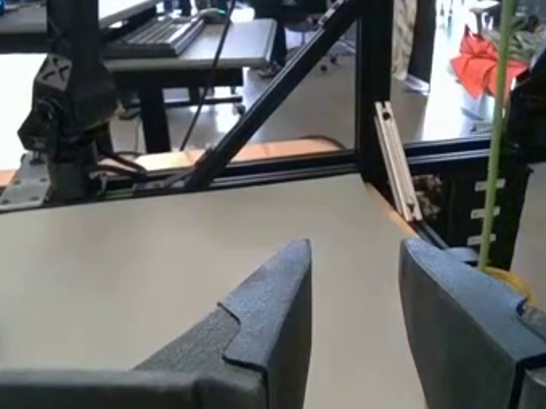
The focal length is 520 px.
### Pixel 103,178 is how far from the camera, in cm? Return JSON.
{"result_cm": 63.2}

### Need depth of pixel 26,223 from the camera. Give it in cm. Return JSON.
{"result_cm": 57.7}

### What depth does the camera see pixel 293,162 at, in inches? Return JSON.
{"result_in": 26.6}

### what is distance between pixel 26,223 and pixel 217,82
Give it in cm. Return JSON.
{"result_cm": 57.6}

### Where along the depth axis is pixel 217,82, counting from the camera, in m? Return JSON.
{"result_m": 1.063}

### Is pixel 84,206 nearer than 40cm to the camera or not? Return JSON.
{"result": false}

